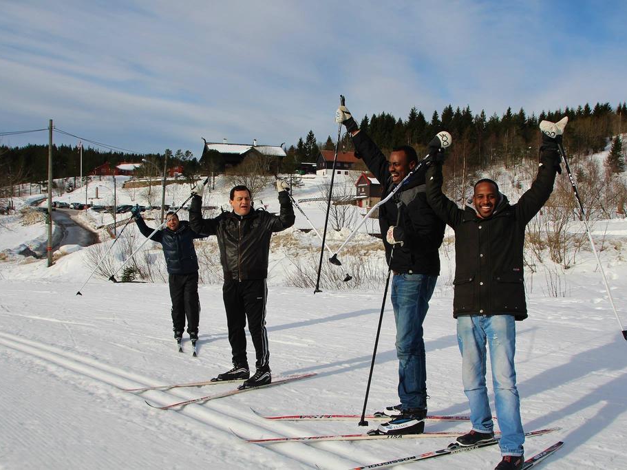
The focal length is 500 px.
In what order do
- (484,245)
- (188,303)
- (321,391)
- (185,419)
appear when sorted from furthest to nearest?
(188,303) > (321,391) > (185,419) > (484,245)

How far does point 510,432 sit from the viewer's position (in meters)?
3.07

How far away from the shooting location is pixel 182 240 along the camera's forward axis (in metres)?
6.99

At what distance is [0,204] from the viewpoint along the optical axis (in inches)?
1704

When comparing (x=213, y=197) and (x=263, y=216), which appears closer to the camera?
(x=263, y=216)

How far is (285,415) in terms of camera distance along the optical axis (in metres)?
4.16

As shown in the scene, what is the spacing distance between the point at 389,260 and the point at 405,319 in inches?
18.3

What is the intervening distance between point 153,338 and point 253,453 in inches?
176

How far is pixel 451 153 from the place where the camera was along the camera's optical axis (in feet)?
169

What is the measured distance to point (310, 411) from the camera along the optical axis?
4299mm

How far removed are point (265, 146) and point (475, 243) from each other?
7724 cm

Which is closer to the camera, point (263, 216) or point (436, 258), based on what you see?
point (436, 258)

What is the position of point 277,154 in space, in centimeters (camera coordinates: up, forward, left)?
(1247, 7724, 563)

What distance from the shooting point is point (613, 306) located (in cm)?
443

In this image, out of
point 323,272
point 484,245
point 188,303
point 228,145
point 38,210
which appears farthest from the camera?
point 228,145

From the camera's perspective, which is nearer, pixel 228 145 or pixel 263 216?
pixel 263 216

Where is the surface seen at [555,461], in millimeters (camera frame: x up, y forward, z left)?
(-1506, 3268, -1611)

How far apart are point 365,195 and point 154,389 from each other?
47.9 meters

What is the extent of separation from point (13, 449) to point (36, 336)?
4.22 m

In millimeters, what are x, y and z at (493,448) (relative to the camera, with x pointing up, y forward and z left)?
(-1492, 3450, -1262)

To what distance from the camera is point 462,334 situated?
339 centimetres

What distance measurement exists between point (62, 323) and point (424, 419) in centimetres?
688

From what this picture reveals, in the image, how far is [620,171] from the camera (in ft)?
166
